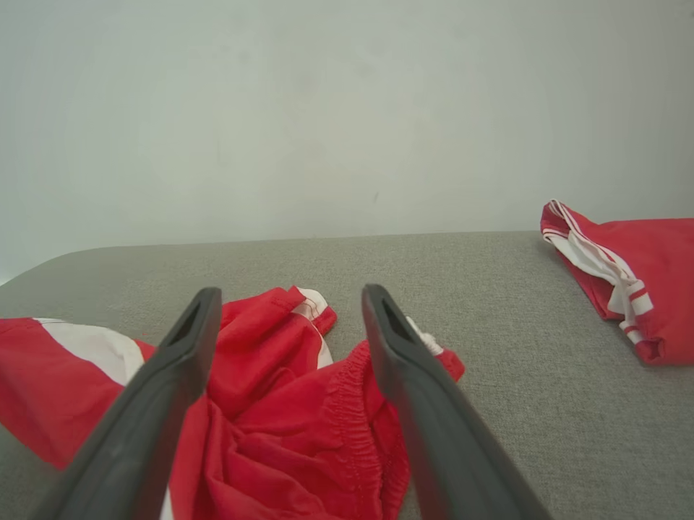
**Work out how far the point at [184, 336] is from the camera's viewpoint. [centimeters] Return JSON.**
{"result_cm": 8.5}

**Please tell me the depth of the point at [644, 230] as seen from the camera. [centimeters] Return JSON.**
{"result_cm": 31.9}

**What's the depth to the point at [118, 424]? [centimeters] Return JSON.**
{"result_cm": 5.9}

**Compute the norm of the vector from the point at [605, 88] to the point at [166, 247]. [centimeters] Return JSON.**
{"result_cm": 61.4}

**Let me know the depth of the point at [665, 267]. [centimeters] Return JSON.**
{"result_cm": 26.3}

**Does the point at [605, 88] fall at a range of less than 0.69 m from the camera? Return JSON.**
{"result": true}

